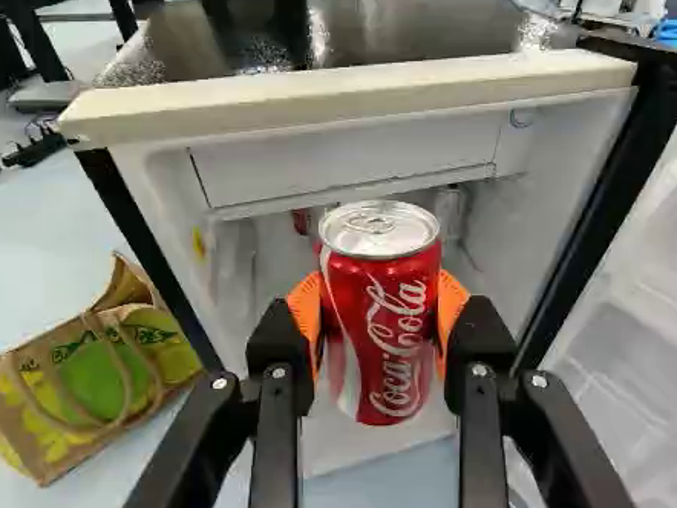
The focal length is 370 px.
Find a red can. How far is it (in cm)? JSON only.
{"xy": [380, 253], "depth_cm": 15.3}
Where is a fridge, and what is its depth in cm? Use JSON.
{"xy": [645, 216], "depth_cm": 29.3}
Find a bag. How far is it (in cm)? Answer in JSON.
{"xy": [49, 400], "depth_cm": 72.3}
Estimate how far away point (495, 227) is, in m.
0.569
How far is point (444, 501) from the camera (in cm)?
73.3
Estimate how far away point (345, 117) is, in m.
0.271
